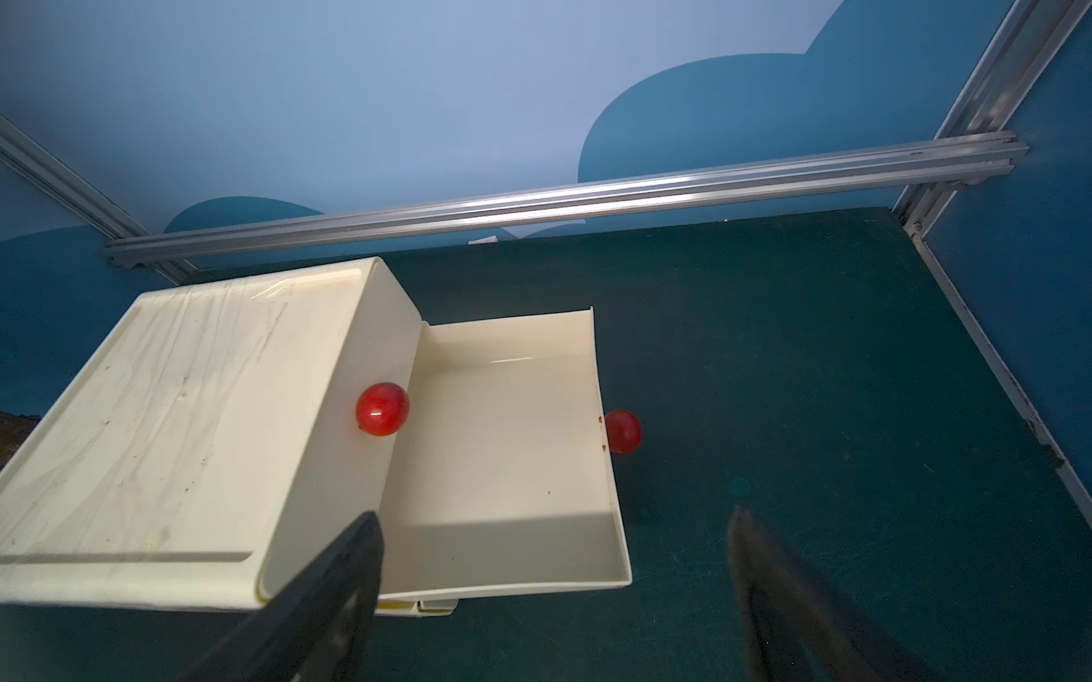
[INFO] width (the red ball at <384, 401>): 3.1 centimetres
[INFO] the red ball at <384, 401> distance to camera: 24.5 centimetres
